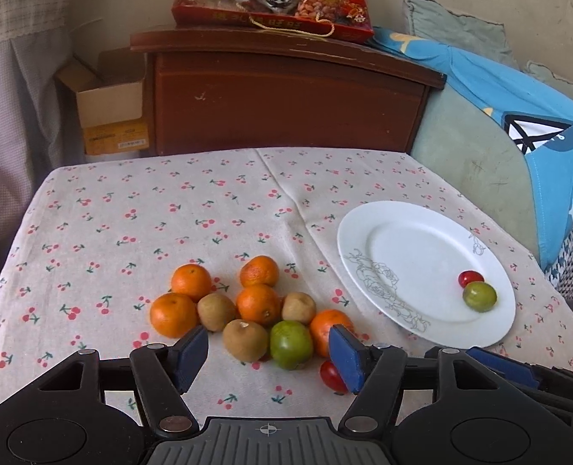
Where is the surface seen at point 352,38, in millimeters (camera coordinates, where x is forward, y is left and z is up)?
(565, -141, 408)

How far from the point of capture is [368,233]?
31.4 cm

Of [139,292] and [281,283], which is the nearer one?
[139,292]

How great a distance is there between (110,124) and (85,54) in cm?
32.4

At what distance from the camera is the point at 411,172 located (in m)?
0.478

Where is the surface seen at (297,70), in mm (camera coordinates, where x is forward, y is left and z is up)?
(401, -18, 226)

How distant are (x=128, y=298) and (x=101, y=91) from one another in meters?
0.414

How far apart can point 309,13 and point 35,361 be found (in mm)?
657

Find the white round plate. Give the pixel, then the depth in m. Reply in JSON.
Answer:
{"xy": [409, 259], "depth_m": 0.299}

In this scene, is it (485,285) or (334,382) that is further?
(485,285)

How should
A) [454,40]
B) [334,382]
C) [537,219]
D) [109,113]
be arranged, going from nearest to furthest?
[334,382], [537,219], [109,113], [454,40]

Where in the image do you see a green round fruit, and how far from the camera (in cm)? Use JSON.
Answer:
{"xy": [291, 344], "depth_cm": 18.5}

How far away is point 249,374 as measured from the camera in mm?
187

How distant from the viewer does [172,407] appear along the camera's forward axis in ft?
0.201

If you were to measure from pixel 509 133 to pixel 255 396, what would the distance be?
1.461ft

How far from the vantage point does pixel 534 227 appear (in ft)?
1.076

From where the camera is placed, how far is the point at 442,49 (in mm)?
447

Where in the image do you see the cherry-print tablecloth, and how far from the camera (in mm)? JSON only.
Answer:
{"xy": [193, 217], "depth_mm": 302}

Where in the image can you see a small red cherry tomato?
(331, 376)

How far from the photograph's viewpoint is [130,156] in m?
0.540

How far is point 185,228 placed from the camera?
288 millimetres
